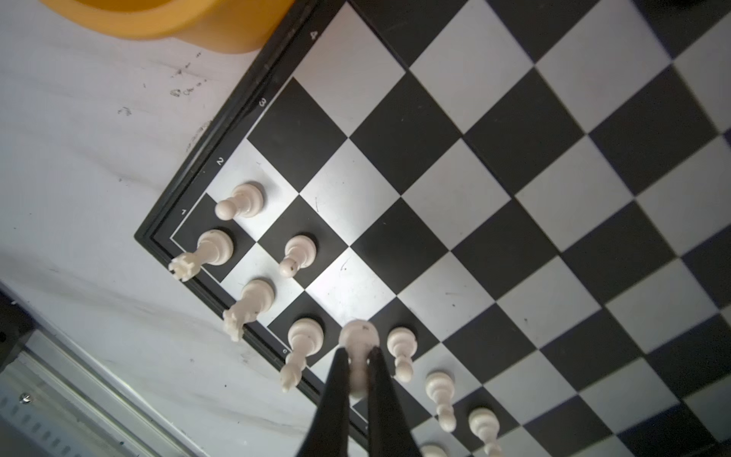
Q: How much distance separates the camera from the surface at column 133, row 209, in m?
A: Roughly 0.163 metres.
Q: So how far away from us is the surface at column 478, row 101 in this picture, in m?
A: Somewhere near 0.109 metres.
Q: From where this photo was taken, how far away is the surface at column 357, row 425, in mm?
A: I'd say 162 millimetres.
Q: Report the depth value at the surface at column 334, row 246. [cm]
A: Around 13.3 centimetres.
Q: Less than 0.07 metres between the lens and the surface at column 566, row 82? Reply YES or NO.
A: NO
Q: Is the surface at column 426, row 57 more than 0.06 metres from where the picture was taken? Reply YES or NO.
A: YES
